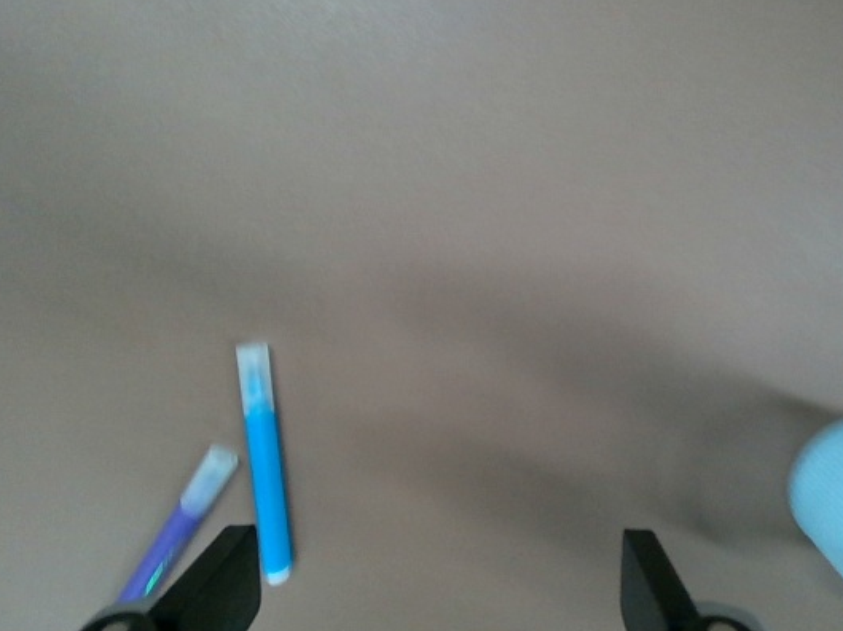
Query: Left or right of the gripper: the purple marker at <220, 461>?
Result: Left.
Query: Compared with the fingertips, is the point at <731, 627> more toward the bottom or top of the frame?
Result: The point at <731, 627> is closer to the bottom edge than the fingertips.
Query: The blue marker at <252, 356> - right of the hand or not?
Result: no
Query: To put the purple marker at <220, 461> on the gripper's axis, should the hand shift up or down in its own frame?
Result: You'd move down.
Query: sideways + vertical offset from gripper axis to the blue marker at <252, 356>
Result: Move the gripper 106 millimetres to the left and 24 millimetres up.
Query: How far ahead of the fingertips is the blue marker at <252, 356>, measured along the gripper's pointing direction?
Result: That'd be 151 millimetres.
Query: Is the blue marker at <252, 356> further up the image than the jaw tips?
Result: Yes.
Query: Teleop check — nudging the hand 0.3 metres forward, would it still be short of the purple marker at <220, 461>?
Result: no
